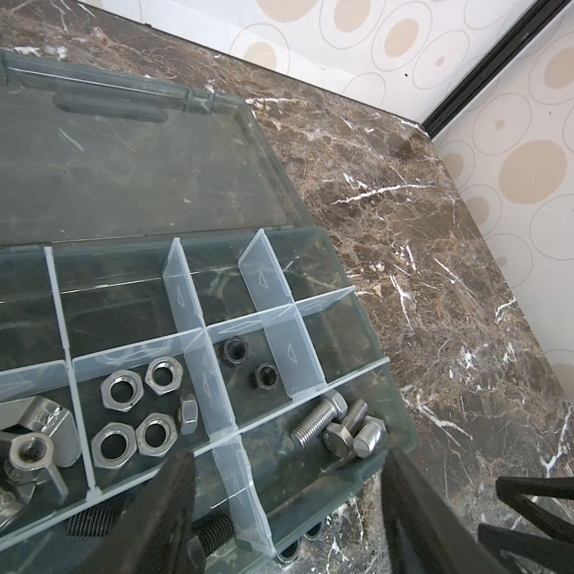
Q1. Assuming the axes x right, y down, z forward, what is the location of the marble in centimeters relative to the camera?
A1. (25.5, 15.4, 39.3)

